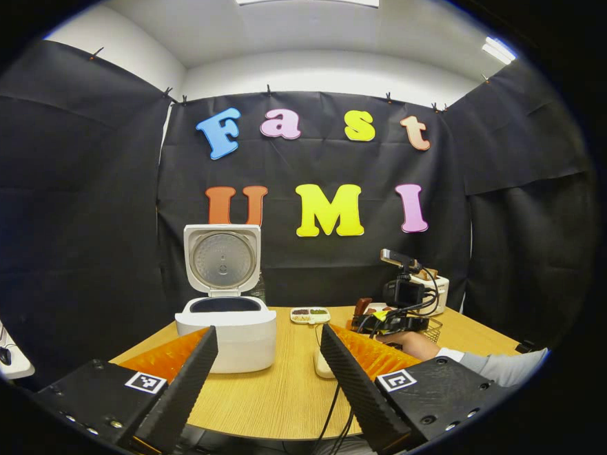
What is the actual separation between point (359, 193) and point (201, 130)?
94.8 cm

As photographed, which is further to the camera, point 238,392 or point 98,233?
point 98,233

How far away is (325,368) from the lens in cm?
37.3

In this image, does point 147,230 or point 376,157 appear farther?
point 376,157

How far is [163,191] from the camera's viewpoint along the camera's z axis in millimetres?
953

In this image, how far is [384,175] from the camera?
106.5cm

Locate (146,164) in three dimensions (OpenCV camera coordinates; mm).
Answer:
(-766, -367, 850)

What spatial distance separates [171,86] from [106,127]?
772 millimetres

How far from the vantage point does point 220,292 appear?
602mm

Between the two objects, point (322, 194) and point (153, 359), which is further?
point (322, 194)

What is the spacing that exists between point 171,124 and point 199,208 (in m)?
0.65

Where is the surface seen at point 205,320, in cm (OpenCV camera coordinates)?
(-17.8, 19.8, 34.8)

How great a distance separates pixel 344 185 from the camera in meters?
1.06

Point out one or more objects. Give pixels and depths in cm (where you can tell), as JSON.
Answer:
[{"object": "light wooden counter", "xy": [283, 388], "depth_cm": 32.9}, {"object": "white ceiling", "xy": [276, 30]}, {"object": "rice cooker", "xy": [226, 326], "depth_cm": 34.9}]

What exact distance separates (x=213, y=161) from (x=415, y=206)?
1.08 metres

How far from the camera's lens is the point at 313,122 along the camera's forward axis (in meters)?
1.08

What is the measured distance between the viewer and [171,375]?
6.7cm

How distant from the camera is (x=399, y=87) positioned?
3.815 feet
